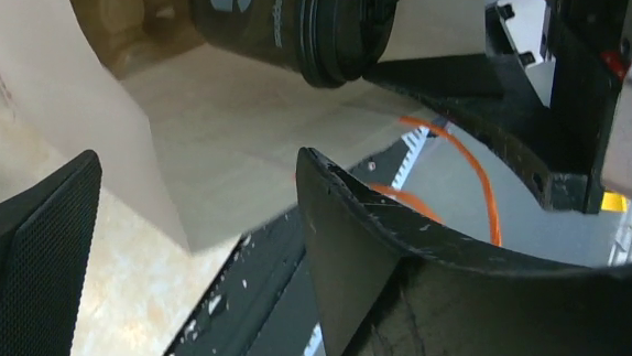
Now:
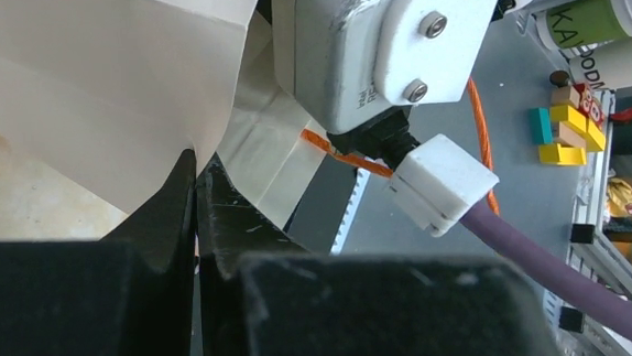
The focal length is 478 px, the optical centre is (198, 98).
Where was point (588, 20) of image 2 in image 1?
out of view
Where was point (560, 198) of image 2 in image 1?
[595, 244]
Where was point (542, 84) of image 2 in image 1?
hidden
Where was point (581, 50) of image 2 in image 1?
out of view
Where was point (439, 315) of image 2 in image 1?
on the gripper
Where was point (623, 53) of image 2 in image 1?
out of view
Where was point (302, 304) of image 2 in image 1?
on the gripper
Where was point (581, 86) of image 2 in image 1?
hidden
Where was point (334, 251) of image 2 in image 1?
on the gripper
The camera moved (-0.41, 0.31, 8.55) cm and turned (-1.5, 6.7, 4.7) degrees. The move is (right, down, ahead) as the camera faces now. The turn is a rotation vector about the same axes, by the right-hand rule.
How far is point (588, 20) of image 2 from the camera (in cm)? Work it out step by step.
Match in image 1: out of view, so can't triangulate
Depth by eye ≈ 66.4 cm
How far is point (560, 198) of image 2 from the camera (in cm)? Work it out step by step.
Match in image 1: (595, 244)
Lens distortion: too large to triangulate
Depth by eye ≈ 67.4 cm
